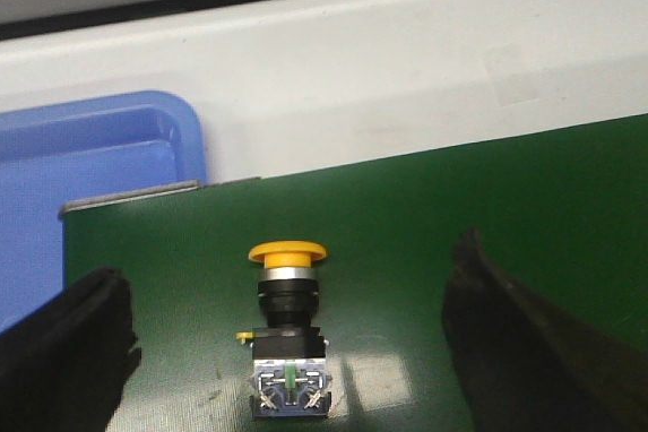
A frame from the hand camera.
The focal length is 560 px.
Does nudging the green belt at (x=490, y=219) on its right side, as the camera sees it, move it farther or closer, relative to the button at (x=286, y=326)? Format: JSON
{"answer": "closer"}
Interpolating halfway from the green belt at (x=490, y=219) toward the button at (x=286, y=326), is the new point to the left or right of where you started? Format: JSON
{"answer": "left"}
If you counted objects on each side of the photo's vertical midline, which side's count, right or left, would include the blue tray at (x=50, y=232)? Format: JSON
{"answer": "left"}
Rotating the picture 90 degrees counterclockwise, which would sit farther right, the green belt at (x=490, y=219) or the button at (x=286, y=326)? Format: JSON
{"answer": "the button"}
